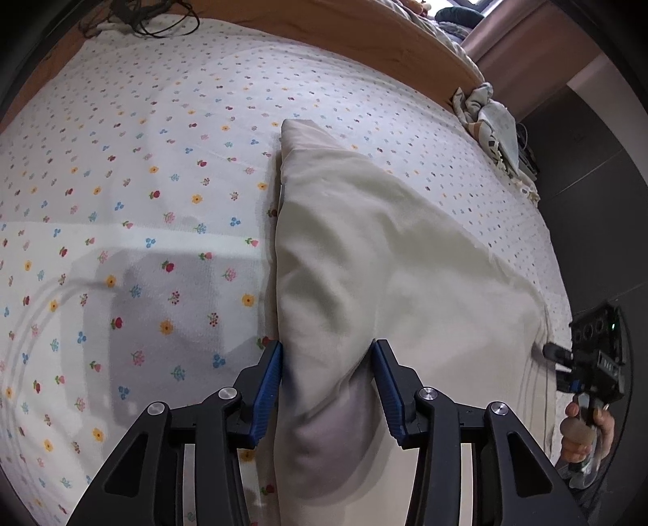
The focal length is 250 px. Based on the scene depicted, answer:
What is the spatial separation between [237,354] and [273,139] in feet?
0.554

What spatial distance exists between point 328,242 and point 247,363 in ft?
0.244

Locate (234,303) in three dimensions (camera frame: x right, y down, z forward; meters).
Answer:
(-0.048, 0.012, 0.125)

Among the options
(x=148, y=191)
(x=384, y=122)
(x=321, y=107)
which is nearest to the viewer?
(x=148, y=191)

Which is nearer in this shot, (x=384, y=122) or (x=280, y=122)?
(x=280, y=122)

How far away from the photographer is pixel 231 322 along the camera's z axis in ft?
0.397

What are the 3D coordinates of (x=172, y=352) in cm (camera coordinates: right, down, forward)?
(-7.5, 3.6, 10.2)

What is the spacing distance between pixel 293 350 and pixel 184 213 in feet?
0.343

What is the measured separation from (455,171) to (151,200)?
35.8 cm

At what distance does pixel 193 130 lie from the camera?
152mm

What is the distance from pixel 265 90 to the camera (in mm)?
206

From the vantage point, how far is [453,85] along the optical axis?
0.476m

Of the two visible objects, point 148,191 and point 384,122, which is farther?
point 384,122

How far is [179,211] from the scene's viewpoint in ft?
0.423

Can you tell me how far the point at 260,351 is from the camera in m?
0.124

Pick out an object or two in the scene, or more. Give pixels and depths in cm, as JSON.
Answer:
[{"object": "cream-coloured folded cotton garment", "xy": [388, 259], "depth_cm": 14.7}]

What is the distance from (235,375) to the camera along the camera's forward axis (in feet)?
0.375

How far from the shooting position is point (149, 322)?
101mm
